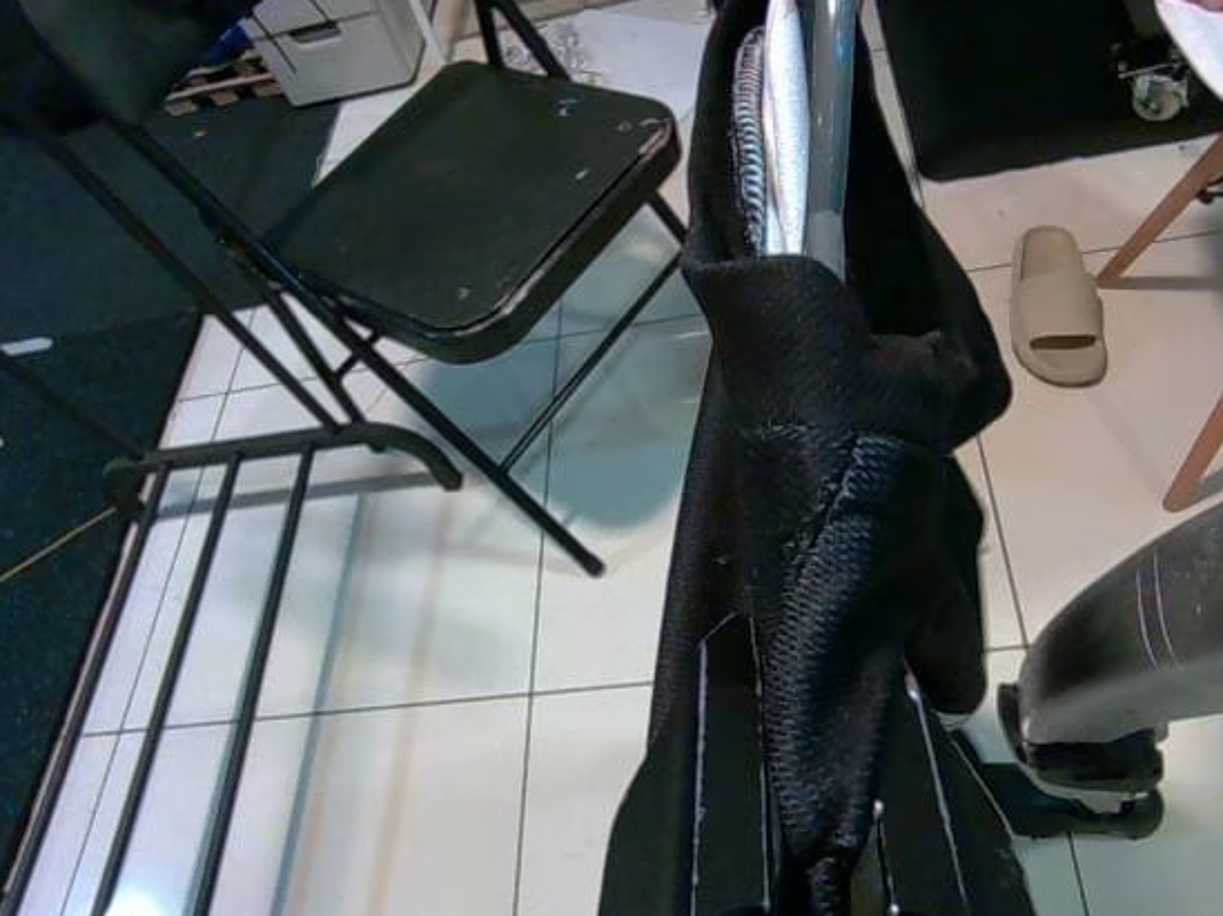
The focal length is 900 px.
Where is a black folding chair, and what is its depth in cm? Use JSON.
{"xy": [475, 181], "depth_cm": 91.9}
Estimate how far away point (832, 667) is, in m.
0.076
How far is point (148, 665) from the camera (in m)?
1.106
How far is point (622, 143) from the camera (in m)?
0.921
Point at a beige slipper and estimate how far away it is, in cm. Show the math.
Position in the image: (1059, 306)
Endpoints: (1009, 310), (1100, 304)
Size in pixels = sqrt((1100 - 1009)**2 + (310 - 304)**2) = 91 px
True size ~ 10.9 cm
Distance from the camera = focal length * true size / size in pixels = 900 * 10.9 / 91 = 107.8 cm
